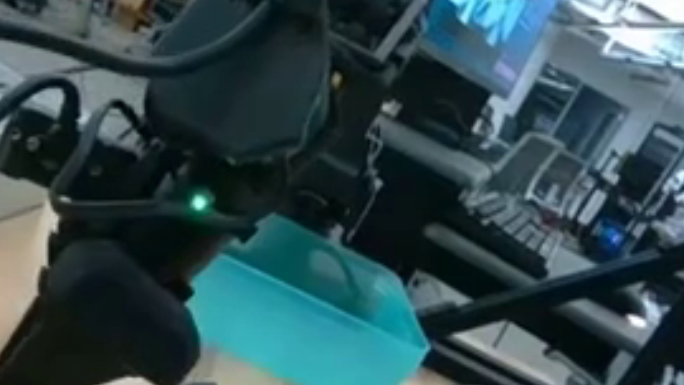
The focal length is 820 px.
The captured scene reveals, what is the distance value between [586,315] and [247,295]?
1.549 ft

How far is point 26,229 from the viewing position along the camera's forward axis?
60.7cm

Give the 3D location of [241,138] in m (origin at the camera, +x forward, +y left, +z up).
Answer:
(0.283, 0.035, 0.018)

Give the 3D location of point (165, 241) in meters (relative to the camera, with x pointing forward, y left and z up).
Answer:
(0.302, 0.066, -0.018)

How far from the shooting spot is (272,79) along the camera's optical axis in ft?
0.941

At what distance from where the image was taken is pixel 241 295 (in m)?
0.558

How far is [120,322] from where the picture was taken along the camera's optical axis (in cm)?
29.1

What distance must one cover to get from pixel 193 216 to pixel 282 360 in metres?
0.290

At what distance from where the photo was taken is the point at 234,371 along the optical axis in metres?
0.532

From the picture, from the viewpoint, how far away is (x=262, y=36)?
0.287 m

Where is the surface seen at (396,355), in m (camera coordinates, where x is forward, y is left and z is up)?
(0.568, -0.037, -0.114)

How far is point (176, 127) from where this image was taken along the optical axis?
0.927 ft

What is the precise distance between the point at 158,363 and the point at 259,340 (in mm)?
270

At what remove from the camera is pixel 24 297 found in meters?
0.480

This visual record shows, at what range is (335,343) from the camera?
1.855ft
